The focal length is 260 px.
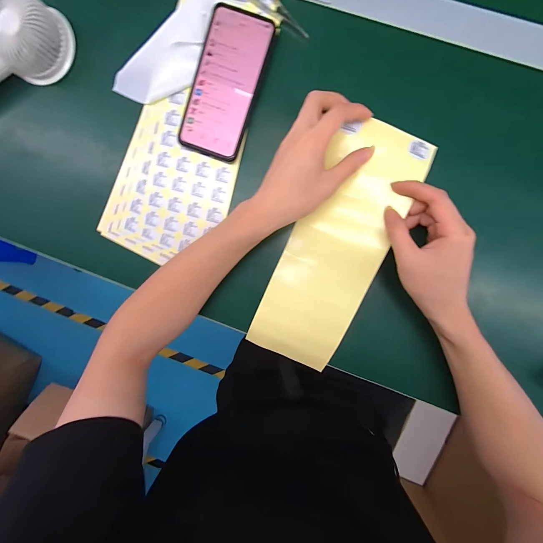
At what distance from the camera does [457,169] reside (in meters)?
0.58

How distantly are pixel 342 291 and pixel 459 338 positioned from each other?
0.404 ft

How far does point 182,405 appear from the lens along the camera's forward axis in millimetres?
1281

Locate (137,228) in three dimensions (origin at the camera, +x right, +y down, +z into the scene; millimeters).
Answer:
(-177, -57, 348)

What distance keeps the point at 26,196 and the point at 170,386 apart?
42.28 inches

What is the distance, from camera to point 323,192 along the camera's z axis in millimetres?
273

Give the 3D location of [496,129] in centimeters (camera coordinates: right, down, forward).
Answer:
(42.7, -27.1, 50.0)

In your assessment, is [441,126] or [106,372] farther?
[441,126]

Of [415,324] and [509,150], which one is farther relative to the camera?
[509,150]

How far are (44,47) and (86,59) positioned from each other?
103mm

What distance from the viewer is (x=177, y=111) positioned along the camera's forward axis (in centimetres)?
32.7

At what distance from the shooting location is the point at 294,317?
33.3 centimetres

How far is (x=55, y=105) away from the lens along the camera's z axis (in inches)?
14.71

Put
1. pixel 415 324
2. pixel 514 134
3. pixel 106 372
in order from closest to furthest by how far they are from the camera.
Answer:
1. pixel 106 372
2. pixel 415 324
3. pixel 514 134

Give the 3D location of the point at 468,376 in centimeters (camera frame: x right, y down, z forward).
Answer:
(21.0, 11.1, 27.9)

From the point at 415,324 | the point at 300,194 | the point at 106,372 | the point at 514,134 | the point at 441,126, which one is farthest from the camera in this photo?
the point at 441,126

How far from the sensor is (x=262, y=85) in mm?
310

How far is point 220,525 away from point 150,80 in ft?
1.98

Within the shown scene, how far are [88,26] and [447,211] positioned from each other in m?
0.59

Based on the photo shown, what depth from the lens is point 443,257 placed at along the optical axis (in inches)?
9.77

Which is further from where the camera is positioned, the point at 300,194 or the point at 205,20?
the point at 205,20

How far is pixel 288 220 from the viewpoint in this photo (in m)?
0.28

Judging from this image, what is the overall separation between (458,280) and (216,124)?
0.31m
